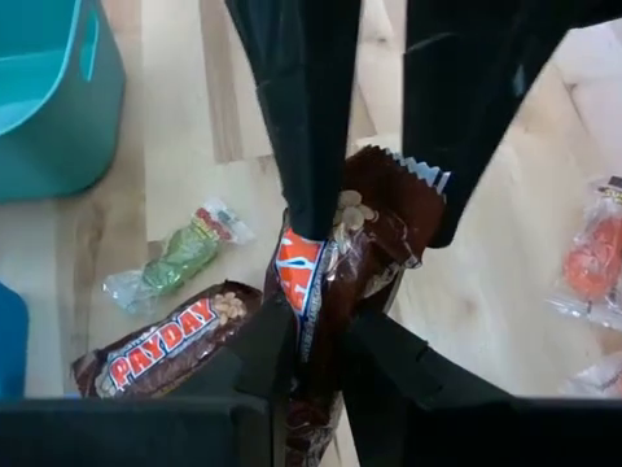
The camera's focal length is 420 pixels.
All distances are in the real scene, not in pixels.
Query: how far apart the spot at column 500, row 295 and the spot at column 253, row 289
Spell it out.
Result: thirteen centimetres
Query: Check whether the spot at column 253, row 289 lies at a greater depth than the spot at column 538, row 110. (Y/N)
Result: N
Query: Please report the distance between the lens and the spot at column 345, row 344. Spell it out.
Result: nine centimetres
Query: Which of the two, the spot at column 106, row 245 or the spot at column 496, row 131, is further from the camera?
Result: the spot at column 106, row 245
